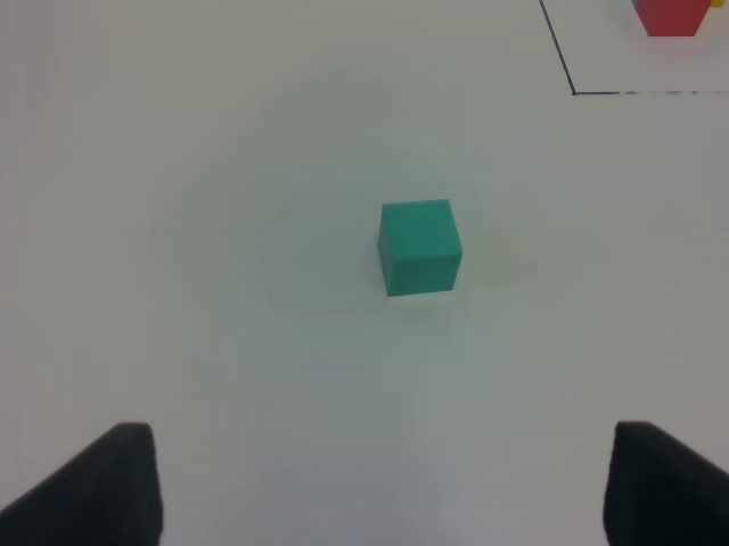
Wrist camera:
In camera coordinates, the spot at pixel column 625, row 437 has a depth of 114 mm.
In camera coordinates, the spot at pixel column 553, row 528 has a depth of 313 mm.
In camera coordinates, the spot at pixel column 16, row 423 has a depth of 327 mm.
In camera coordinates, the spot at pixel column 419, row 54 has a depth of 496 mm.
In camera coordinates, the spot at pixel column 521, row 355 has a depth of 363 mm.
